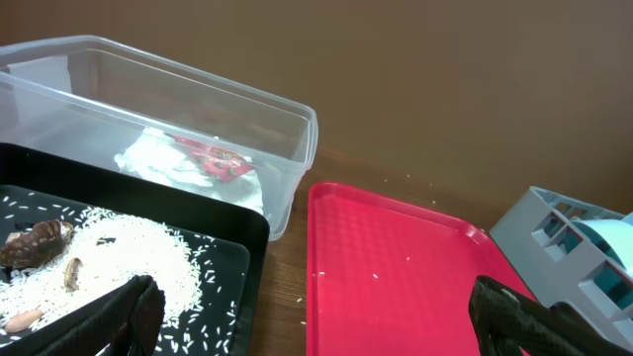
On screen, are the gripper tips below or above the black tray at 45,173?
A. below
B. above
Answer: A
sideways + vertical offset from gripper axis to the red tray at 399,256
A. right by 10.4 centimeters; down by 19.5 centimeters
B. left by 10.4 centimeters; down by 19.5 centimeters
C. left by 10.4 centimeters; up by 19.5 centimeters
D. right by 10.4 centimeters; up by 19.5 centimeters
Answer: A
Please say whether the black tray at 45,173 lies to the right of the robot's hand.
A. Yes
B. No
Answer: B
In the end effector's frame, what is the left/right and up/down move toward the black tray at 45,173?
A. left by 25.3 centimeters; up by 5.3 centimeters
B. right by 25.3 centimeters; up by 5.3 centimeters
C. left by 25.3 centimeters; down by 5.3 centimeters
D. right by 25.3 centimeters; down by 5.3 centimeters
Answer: C
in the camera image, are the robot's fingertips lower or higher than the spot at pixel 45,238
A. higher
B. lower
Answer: B
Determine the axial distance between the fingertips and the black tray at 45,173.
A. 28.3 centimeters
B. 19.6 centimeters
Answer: B
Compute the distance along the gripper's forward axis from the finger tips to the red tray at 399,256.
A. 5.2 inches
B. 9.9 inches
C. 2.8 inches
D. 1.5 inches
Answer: B
